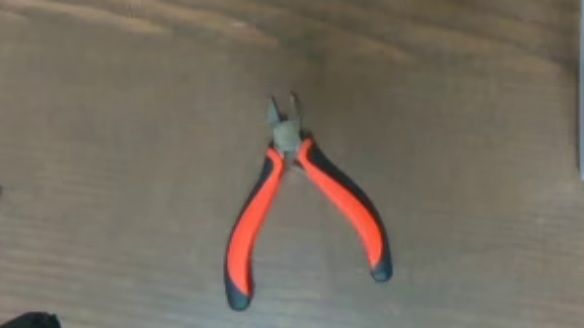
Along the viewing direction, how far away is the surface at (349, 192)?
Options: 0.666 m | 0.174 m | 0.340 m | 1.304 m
0.340 m
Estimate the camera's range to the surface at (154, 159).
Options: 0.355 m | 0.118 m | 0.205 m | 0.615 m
0.355 m
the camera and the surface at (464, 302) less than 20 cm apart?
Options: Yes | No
No
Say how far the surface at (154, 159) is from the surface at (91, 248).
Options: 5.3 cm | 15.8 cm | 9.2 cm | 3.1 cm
5.3 cm
